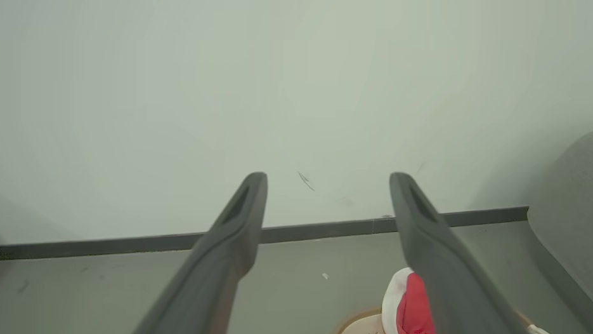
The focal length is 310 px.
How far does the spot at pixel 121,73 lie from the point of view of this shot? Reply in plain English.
Approximately 51.7 cm.
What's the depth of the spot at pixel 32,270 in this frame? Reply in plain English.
That's 62.8 cm.
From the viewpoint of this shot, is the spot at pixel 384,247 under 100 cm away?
Yes.
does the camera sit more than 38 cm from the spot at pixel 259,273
Yes.
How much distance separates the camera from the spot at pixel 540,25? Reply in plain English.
Roughly 46.6 cm.
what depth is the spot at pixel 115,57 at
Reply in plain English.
About 50.1 cm from the camera.
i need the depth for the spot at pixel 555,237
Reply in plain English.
I'd estimate 50.8 cm.
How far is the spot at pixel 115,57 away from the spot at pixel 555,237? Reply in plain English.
Somewhere around 81.0 cm.
